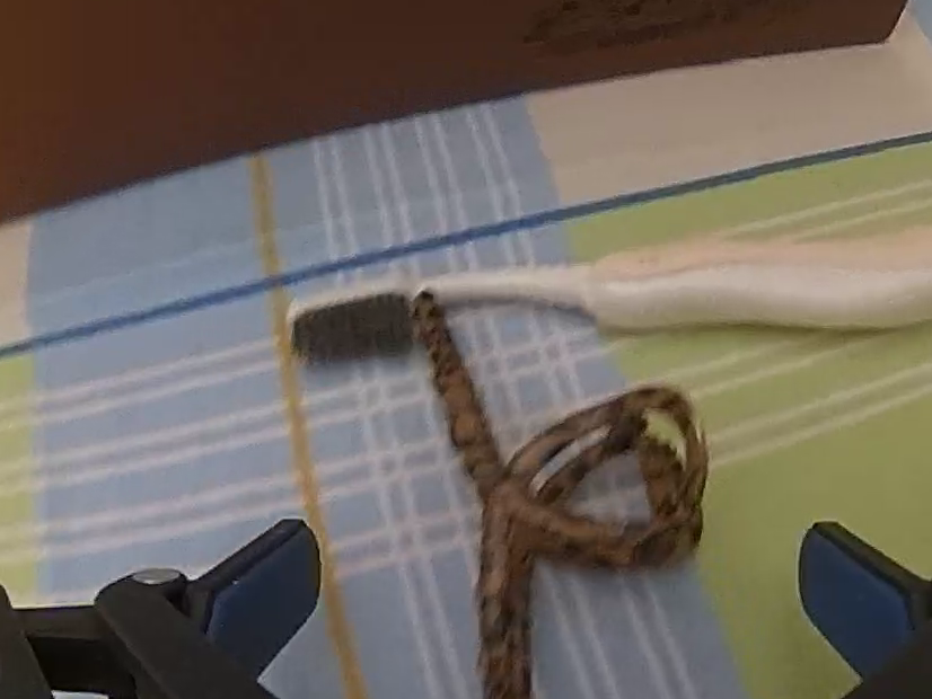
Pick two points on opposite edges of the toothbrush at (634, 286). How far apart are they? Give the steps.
Real span ≈ 1.9 cm
Edge pixels: (632, 250), (637, 330)
Apparent span = √((637 - 632)² + (330 - 250)²) = 80 px
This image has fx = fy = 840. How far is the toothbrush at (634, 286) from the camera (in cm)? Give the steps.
Distance from the camera = focal length × real span / apparent span = 840 × 1.9 / 80 = 19.9 cm
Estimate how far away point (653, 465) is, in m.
0.164
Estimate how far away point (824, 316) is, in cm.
19.7
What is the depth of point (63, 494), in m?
0.169
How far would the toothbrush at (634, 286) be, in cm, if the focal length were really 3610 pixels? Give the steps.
Distance from the camera = focal length × real span / apparent span = 3610 × 1.9 / 80 = 85.7 cm
